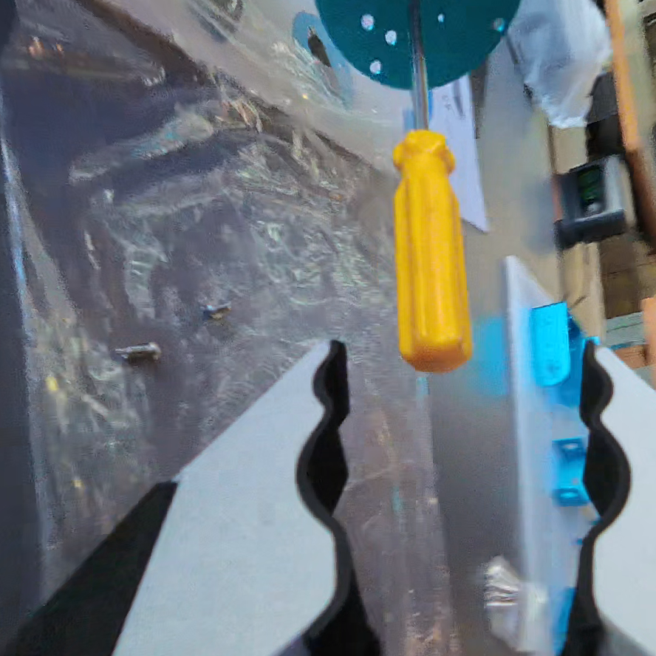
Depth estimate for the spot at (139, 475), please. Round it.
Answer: approximately 16 centimeters
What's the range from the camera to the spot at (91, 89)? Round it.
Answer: approximately 18 centimeters
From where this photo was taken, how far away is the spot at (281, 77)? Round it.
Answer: approximately 25 centimeters
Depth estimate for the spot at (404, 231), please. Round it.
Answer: approximately 15 centimeters
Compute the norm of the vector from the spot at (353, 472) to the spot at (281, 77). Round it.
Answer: approximately 15 centimeters
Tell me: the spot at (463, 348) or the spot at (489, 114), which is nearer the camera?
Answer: the spot at (463, 348)
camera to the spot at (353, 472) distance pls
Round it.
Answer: approximately 22 centimeters
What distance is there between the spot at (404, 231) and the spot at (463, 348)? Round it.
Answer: approximately 3 centimeters
